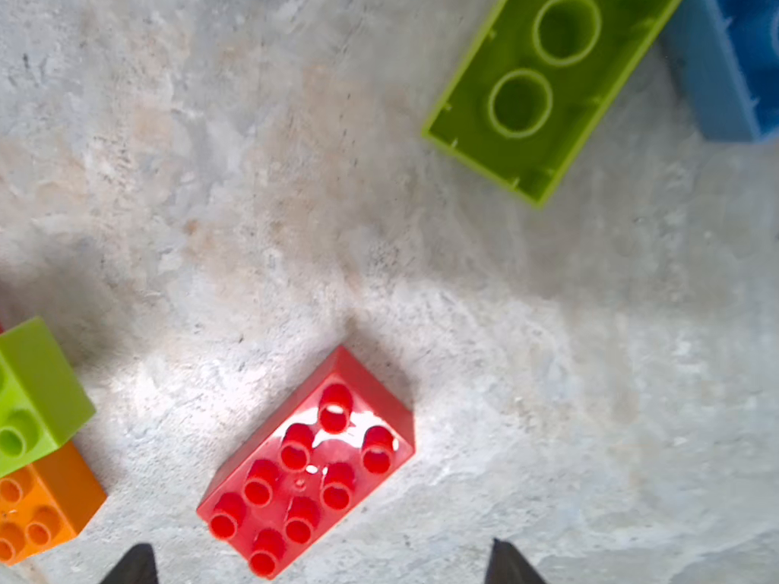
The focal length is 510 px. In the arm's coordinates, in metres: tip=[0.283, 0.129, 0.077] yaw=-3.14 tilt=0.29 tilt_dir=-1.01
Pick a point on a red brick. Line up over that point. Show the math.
Red brick: at (306, 462)
Spot straight below the gripper: (344, 435)
Offset right in the picture ≈ -0.010 m
Offset up in the picture ≈ -0.007 m
Picture right, in the arm's axes = (cos(yaw), sin(yaw)) = (cos(-3.14), sin(-3.14)) = (-1.000, -0.002)
Picture up, in the arm's axes = (-sin(yaw), cos(yaw)) = (0.002, -1.000)
Move = offset right · picture right + offset up · picture up = -0.010 · (-1.000, -0.002) + (-0.007) · (0.002, -1.000) = (0.010, 0.007) m
Goal = tip + move = (0.283, 0.129) + (0.010, 0.007) = (0.293, 0.136) m
Distance to move = √(0.010² + 0.007²) = 0.012 m
Lined up already (within 0.02 m)? 0.012 < 0.02, so yes
